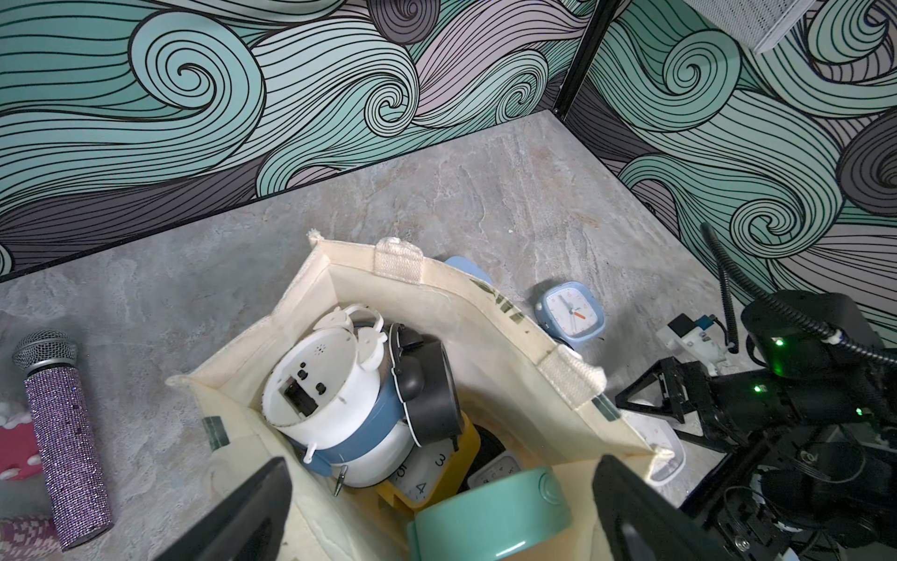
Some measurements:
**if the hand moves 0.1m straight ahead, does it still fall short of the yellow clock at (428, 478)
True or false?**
true

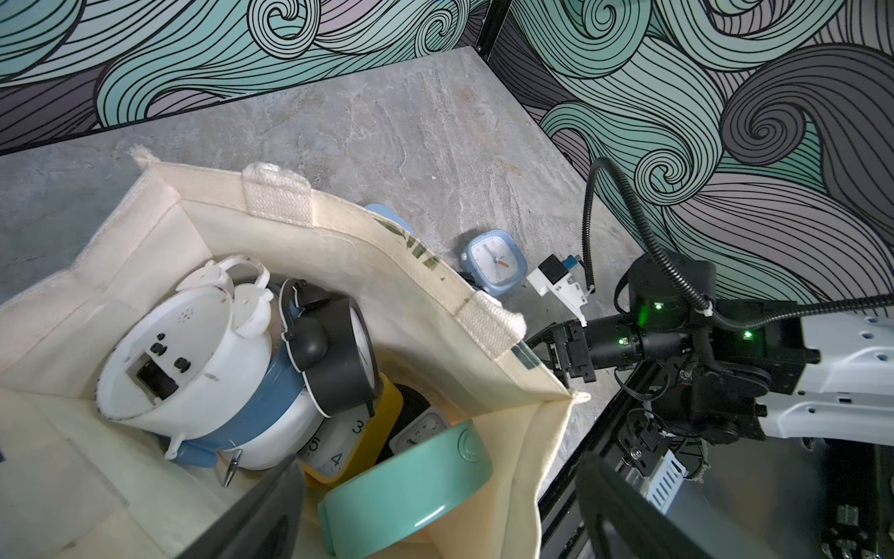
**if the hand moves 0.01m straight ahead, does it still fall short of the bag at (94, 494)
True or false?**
true

